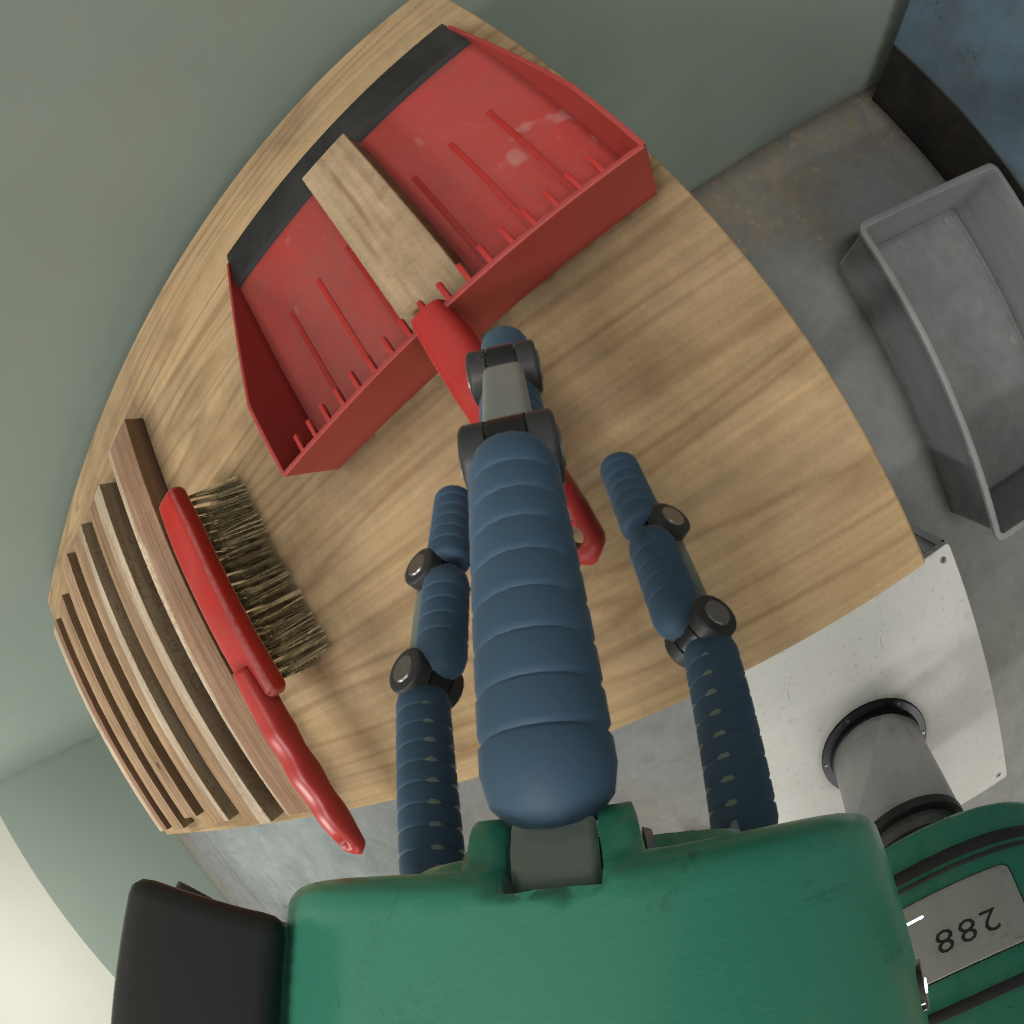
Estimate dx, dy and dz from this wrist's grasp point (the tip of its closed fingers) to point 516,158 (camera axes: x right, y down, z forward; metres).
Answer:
(-0.004, -0.173, 0.046)

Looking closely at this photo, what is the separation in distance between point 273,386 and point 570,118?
0.783ft

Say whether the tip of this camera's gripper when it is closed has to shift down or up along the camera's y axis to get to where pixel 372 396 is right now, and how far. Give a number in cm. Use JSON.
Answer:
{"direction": "up", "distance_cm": 4.0}

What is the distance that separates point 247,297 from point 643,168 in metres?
0.28

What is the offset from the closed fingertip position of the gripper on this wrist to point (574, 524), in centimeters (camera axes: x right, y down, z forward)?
(1.7, 2.3, 1.1)

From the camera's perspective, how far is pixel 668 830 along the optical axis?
1.11 m

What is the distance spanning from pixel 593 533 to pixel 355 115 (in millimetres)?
319

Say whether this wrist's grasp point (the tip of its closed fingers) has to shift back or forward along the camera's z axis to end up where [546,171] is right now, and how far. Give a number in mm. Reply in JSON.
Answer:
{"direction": "forward", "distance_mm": 42}

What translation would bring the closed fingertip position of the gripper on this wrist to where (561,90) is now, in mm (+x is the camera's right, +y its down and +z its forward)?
(18, -183, 1)

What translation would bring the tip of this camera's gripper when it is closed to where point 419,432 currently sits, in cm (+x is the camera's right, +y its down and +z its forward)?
(-5.8, -2.6, 9.7)

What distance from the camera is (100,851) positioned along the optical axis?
2.00m

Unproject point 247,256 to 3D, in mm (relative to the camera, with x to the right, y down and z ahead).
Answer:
(-197, -190, 299)

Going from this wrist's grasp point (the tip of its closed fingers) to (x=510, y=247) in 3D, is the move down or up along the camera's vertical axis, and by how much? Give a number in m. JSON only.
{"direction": "up", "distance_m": 0.093}

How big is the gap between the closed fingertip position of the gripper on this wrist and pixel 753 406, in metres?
0.11

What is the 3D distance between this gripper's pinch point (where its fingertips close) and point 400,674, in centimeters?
8.6

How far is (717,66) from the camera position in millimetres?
485

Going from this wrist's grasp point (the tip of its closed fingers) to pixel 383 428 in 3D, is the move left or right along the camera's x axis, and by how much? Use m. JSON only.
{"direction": "left", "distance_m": 0.081}

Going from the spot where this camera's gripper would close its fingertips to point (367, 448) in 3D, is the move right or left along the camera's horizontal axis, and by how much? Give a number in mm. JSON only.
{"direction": "left", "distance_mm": 93}

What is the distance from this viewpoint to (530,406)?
0.329 feet

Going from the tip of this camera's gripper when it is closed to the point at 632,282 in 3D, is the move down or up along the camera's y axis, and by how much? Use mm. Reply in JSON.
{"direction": "up", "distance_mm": 92}
